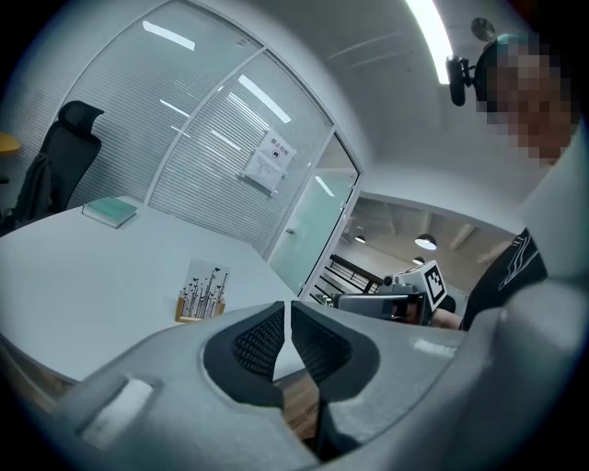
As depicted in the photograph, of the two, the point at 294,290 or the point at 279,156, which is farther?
the point at 294,290

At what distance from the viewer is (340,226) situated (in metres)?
2.00

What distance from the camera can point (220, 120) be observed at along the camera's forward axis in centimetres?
77.6

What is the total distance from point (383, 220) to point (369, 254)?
1649 mm

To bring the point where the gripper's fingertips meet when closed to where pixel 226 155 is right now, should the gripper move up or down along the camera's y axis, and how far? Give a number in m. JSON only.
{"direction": "up", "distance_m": 0.643}

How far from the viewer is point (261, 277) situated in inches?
26.33

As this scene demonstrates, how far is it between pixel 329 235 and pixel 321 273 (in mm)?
613

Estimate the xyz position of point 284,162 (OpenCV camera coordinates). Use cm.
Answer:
(-6.5, -65.4, 118.3)

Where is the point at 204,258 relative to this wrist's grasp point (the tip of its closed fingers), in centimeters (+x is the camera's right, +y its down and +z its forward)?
(-38.8, 5.2, 43.4)

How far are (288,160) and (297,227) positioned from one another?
1.34 m

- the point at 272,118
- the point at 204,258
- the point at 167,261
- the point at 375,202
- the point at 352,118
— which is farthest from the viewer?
the point at 375,202

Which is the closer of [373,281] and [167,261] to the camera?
[167,261]

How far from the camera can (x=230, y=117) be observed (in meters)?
0.81

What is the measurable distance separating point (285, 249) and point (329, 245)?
0.80 m

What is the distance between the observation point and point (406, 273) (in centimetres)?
19.5

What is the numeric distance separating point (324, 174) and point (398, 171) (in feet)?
4.02

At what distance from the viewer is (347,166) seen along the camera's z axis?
6.447ft

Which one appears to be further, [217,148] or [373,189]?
[373,189]

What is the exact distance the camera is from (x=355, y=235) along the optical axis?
19.149 ft

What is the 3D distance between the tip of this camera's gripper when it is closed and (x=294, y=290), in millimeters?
2140

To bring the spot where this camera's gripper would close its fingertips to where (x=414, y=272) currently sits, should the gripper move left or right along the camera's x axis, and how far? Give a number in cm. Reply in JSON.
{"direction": "right", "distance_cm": 19.0}

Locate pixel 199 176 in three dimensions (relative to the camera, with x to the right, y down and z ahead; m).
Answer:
(-0.654, -0.409, 0.834)

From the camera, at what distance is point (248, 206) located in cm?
112.8

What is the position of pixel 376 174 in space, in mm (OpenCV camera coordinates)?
(1405, -989, 1987)

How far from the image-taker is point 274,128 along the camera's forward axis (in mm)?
1031

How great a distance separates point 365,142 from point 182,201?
2.51 m

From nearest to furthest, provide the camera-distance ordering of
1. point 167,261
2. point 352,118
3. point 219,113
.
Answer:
point 167,261 < point 219,113 < point 352,118
